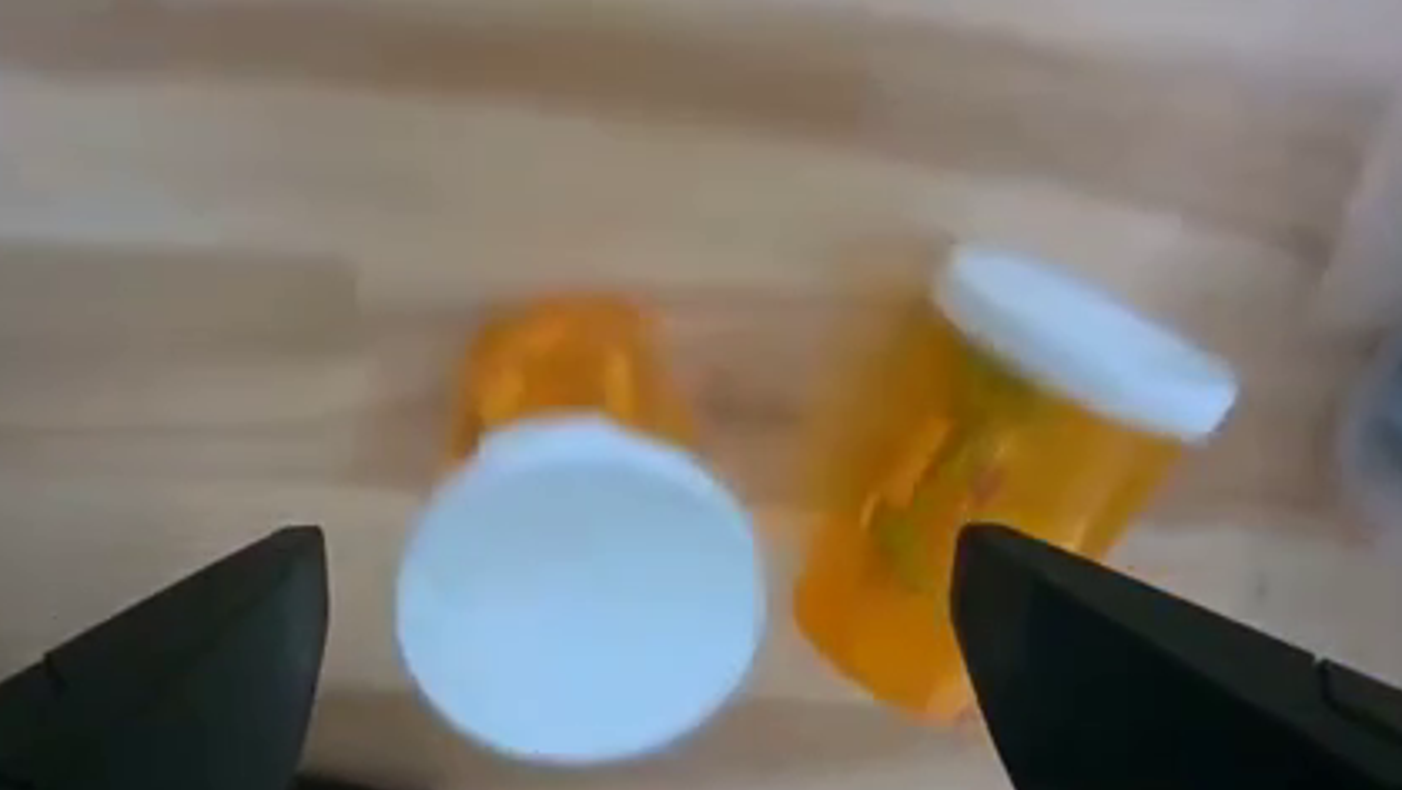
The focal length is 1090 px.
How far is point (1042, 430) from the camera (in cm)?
15.9
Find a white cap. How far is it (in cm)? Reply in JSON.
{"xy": [580, 580], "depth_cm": 13.3}
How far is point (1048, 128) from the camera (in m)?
0.18
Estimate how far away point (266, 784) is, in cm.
9.0
